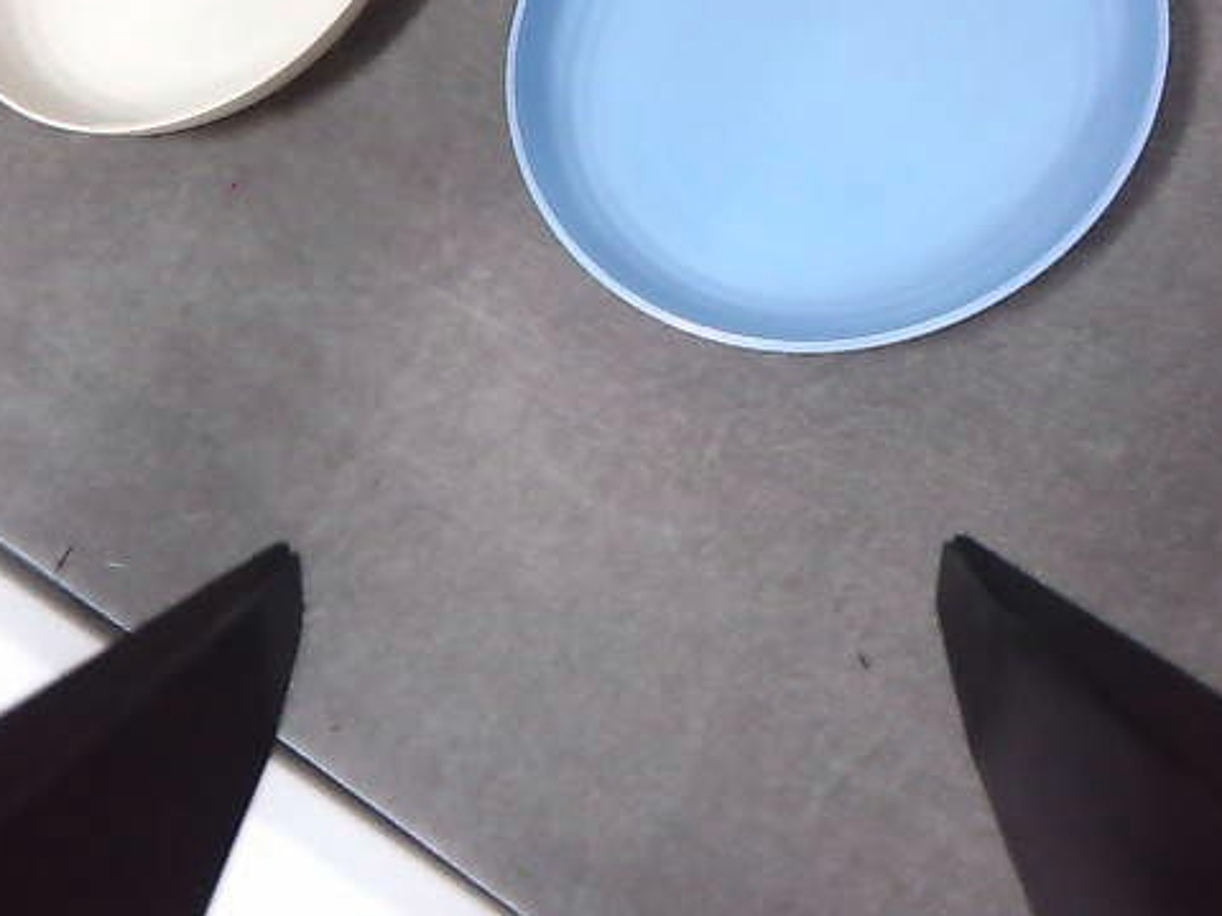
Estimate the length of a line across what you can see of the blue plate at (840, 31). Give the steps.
True size ≈ 19.9 cm
Edges: (508, 56), (1167, 56)
Apparent size = 1167 - 508 = 659 px
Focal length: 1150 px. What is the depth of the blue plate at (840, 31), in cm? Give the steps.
Depth = focal length · true size / apparent size = 1150 · 19.9 / 659 = 34.7 cm
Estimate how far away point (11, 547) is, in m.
0.40
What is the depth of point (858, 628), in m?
0.33
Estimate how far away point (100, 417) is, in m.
0.41
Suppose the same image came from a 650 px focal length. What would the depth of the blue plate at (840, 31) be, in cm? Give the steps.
Depth = focal length · true size / apparent size = 650 · 19.9 / 659 = 19.6 cm
